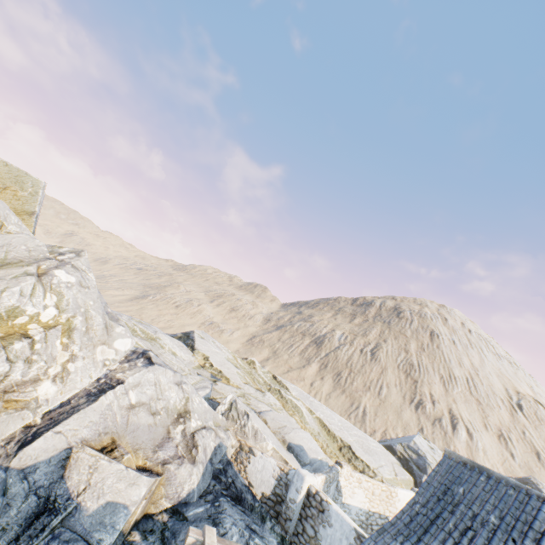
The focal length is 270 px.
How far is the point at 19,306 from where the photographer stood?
8328mm

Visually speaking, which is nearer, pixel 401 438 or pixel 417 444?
pixel 417 444

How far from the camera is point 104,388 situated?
9.57m

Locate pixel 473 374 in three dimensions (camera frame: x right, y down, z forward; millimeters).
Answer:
(47192, 23947, 64125)

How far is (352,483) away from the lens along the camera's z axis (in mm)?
15500

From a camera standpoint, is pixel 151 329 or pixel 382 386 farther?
pixel 382 386

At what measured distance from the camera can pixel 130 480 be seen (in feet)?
25.7

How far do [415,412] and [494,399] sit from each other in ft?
73.0

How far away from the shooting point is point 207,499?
9.04 meters

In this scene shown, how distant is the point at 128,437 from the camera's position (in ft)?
30.2

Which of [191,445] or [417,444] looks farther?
[417,444]

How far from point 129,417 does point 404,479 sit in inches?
858

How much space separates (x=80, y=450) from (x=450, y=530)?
9603 millimetres

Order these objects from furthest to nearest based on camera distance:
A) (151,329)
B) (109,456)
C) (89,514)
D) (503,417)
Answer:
(503,417) > (151,329) > (109,456) > (89,514)

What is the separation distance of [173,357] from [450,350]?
2969 inches

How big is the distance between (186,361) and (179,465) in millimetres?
10072

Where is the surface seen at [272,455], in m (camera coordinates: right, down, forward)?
(0.02, 8.62, 12.86)

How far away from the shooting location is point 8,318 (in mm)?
8258

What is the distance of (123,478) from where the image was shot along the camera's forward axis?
7832 mm

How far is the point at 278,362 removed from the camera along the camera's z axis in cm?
6291

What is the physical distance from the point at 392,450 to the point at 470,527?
23.1 metres

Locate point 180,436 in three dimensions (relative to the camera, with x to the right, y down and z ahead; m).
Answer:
(-3.49, 6.26, 10.40)

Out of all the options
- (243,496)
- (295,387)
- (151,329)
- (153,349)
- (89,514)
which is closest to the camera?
(89,514)
